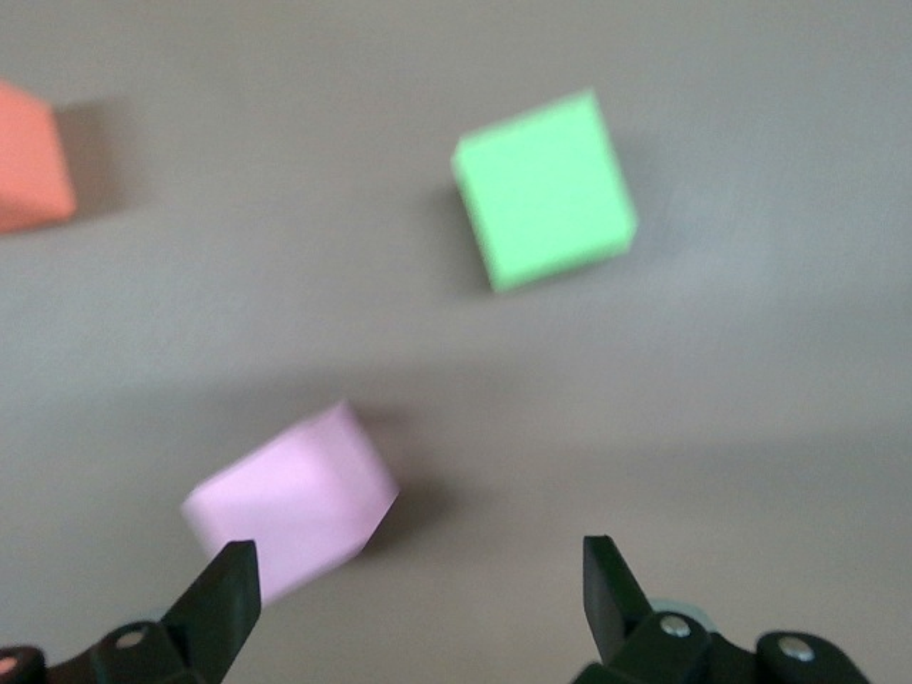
Operator: If the robot exchanged the positions of the green block seen at (539,178) and the red block seen at (36,191), would the green block seen at (539,178) appear on the left or right of the red block seen at (36,191)?
Robot: left
Operator: Suppose a gust pushed the green block seen at (539,178) leftward in the camera's view. Would that bring it nearer to the red block seen at (36,191) side to side?
Robot: yes
Operator: If a scanner read this picture from top to bottom, which of the green block seen at (539,178) or the purple block seen at (311,495) would get scanned last?
Robot: the purple block
